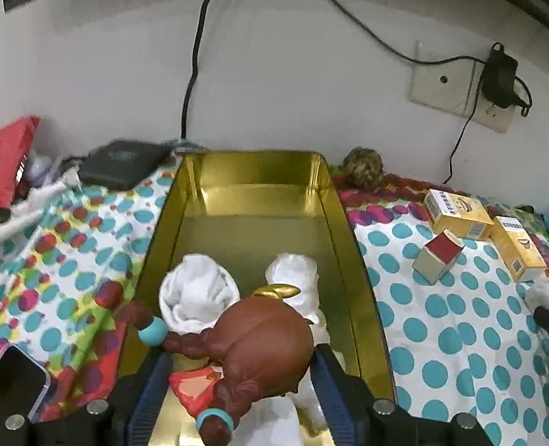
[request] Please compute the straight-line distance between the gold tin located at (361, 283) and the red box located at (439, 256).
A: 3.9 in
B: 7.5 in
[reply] A
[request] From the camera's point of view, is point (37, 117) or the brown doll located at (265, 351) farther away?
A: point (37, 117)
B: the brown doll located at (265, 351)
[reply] A
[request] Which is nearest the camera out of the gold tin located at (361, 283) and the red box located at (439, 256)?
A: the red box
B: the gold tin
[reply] B
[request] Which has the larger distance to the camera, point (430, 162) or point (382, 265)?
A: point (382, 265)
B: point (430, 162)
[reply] B
